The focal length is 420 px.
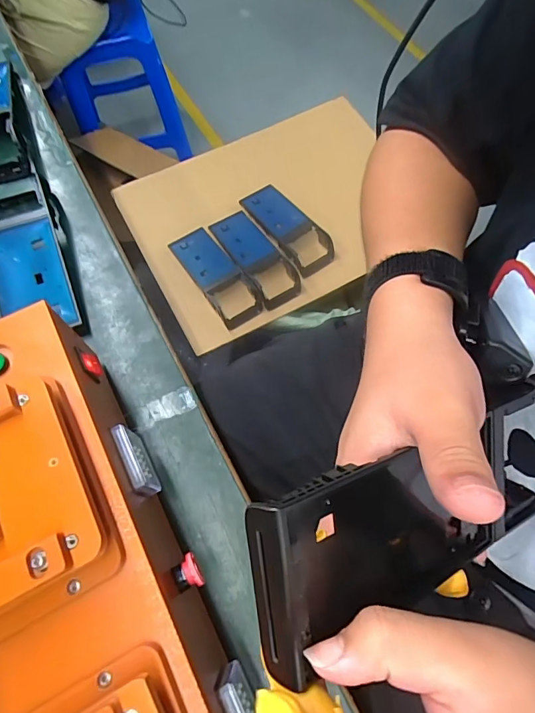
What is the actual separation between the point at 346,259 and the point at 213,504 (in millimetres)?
553

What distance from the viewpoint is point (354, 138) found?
3.187 feet

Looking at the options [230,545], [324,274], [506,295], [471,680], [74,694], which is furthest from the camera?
[324,274]

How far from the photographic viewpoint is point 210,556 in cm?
35.9

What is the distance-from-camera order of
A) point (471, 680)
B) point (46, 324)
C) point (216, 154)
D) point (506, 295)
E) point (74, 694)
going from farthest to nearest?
point (216, 154)
point (46, 324)
point (506, 295)
point (74, 694)
point (471, 680)

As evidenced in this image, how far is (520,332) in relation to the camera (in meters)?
0.261

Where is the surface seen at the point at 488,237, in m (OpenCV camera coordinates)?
(0.154, -0.083, 0.291)

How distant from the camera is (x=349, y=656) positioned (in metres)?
0.151

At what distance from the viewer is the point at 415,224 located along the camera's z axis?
0.888 feet

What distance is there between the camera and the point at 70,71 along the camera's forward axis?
146.0 centimetres

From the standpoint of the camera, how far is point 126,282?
47.6cm

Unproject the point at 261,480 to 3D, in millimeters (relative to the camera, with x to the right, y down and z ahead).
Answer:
(-7, 130, 440)

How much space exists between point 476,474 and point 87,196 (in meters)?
0.543

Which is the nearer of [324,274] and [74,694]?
[74,694]

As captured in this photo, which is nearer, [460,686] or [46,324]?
[460,686]

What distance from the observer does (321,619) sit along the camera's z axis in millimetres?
171

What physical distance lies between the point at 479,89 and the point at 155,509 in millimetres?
392

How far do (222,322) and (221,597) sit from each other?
464mm

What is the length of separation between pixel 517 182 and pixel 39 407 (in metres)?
0.326

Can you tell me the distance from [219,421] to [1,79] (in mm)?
592

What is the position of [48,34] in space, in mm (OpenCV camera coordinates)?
(-582, -854, 1109)

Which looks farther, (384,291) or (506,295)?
(506,295)

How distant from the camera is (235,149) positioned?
3.025 feet
